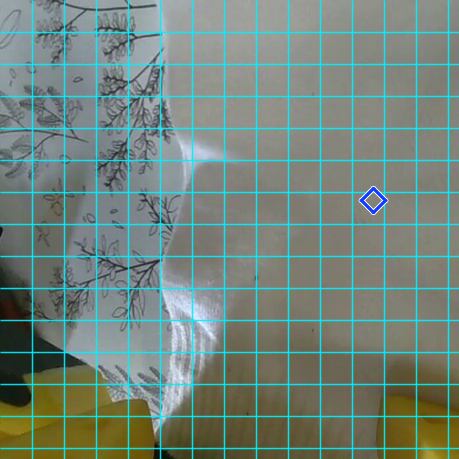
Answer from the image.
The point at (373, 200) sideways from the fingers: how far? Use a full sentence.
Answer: Seen from the wrist camera, the point at (373, 200) is offset from the fingertips by 0.021 m to the right.
